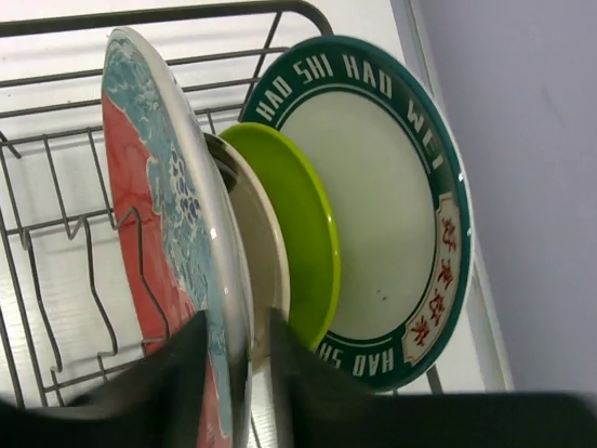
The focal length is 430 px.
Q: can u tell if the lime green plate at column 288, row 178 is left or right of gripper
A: right
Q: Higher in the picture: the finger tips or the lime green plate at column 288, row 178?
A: the lime green plate at column 288, row 178
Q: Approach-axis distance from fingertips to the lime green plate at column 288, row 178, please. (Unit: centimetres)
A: 10.3
